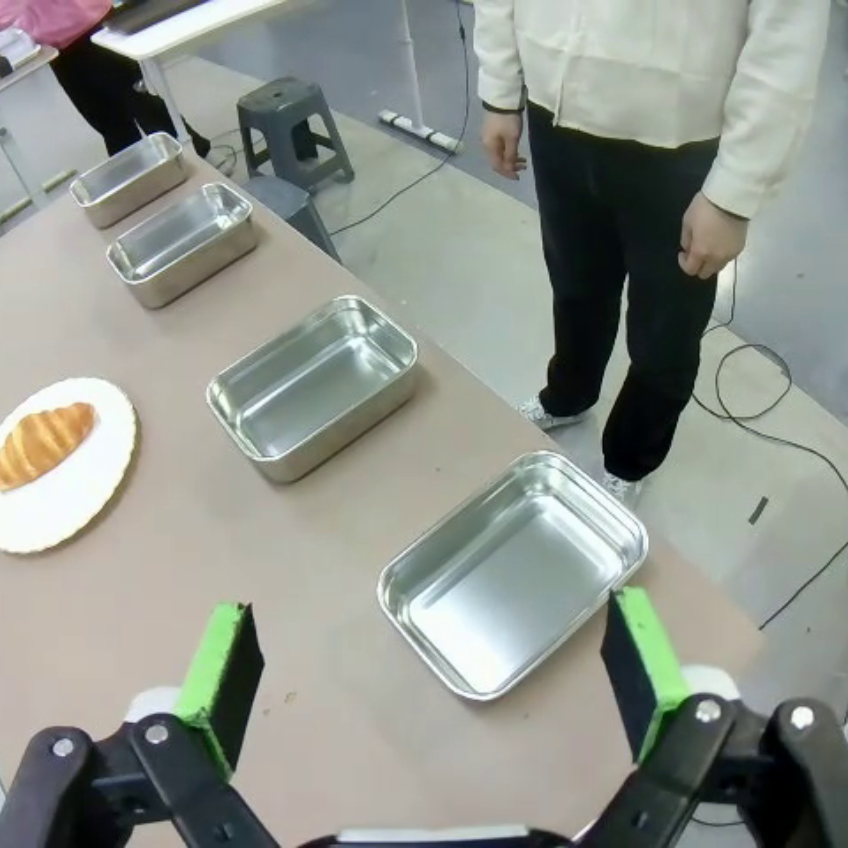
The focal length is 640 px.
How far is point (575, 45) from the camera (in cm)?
66.2
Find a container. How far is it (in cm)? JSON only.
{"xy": [516, 569], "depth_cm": 49.8}
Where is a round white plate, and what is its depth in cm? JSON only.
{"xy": [27, 520], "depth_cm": 58.6}
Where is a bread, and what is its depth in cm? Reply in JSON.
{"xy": [46, 437], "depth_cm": 62.2}
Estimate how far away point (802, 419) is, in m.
1.505
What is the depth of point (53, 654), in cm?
51.1
